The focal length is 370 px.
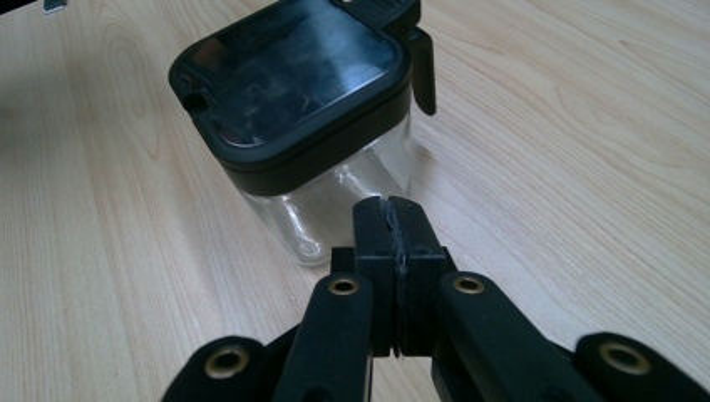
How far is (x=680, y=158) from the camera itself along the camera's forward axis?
18.4 cm

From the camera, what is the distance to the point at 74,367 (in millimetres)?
169

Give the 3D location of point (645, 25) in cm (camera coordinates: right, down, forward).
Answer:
(19.5, -11.7, 24.2)

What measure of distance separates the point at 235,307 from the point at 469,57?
0.705 ft

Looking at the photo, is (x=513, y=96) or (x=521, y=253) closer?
(x=521, y=253)

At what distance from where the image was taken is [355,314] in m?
0.06

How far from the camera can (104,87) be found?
0.938 feet

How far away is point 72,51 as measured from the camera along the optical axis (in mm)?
321

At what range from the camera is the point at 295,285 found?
177mm

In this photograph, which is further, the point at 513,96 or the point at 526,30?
the point at 526,30

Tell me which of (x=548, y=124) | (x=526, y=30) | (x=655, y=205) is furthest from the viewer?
(x=526, y=30)

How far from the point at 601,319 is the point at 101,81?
0.37m

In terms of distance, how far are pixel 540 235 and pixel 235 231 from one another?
15.5cm

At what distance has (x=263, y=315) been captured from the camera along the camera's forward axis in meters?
0.17

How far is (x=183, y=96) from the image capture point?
11.9cm

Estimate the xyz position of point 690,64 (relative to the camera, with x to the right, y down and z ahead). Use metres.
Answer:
(0.202, -0.082, 0.218)

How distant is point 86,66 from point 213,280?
251mm
